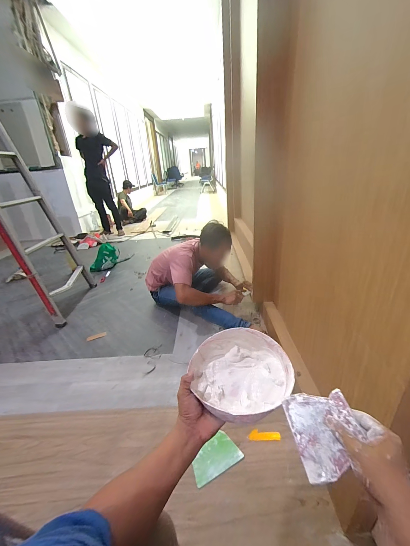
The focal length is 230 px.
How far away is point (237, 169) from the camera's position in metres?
2.235

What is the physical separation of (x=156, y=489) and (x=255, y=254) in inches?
41.89

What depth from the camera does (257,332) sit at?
0.563 metres

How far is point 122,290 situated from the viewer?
6.238 feet

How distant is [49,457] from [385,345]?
1.118m

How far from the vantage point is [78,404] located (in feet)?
3.411

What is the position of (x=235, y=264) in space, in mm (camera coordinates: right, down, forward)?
(284, -81, 2145)

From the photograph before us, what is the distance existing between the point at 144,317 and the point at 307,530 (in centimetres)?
121.3

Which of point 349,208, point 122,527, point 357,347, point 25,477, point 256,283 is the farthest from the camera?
point 256,283

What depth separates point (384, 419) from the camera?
16.81 inches

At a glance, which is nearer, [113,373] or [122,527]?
[122,527]

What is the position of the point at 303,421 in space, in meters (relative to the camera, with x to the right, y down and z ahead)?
(0.172, 0.260, 0.402)

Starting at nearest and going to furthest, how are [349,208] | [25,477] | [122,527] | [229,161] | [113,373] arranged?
[122,527], [349,208], [25,477], [113,373], [229,161]

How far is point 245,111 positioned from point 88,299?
78.72 inches

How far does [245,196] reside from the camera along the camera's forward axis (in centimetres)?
226.5

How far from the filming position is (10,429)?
0.957m

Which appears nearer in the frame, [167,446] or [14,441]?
[167,446]

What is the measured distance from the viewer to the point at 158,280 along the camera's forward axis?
5.035 feet

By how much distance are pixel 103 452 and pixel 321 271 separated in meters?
0.987

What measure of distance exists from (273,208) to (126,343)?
109.1cm

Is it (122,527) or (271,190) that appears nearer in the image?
(122,527)

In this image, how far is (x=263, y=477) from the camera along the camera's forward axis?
28.20 inches

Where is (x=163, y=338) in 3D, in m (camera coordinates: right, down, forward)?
(-0.239, 0.377, 1.320)
